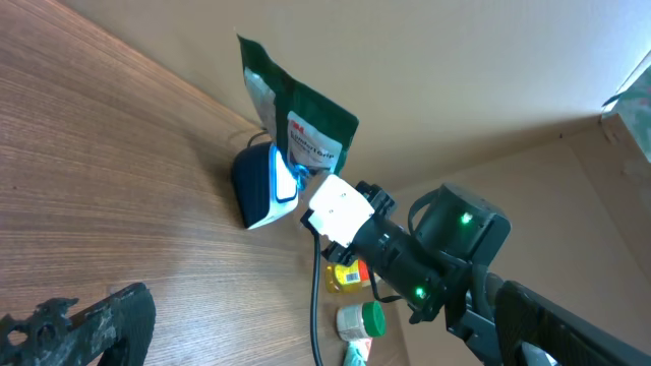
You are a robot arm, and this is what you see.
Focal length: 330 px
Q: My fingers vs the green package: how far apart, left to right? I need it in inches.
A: 0.6 to the left
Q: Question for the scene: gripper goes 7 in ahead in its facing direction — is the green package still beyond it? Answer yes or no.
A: yes
